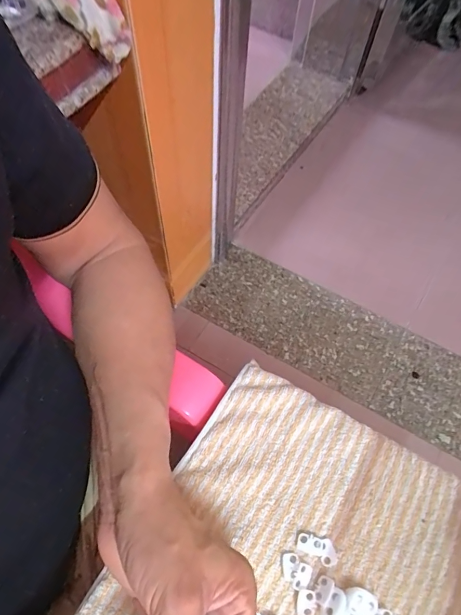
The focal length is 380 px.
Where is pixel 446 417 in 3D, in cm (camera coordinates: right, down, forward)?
(49.3, 25.8, 84.9)

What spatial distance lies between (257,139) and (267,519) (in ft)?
3.89

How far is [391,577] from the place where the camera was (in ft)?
0.83

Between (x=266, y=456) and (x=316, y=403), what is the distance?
0.215 ft

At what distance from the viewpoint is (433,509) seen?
28.2 centimetres

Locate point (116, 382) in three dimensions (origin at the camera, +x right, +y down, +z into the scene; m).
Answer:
(-0.084, 0.056, 0.268)

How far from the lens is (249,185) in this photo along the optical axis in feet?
3.65

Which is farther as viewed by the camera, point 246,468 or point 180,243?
point 180,243

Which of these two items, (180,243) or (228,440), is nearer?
(228,440)

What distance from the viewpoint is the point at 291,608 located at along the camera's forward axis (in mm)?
239

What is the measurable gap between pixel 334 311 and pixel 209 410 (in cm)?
73.1

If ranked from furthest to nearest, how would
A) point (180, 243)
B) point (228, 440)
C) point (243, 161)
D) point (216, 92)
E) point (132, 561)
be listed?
point (243, 161)
point (180, 243)
point (216, 92)
point (228, 440)
point (132, 561)

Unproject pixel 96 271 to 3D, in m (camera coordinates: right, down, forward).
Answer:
(-0.113, -0.027, 0.320)

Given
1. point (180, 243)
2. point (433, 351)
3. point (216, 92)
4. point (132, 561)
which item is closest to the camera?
point (132, 561)

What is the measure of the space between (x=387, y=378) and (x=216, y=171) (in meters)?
0.60

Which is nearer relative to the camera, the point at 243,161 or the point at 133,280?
the point at 133,280

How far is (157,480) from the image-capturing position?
217 mm

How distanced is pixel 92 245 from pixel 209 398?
163 millimetres

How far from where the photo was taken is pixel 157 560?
18.4cm

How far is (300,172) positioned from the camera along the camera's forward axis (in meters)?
1.16

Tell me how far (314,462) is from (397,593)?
0.11 metres

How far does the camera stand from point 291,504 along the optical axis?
0.28 metres

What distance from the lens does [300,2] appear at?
1.11 meters
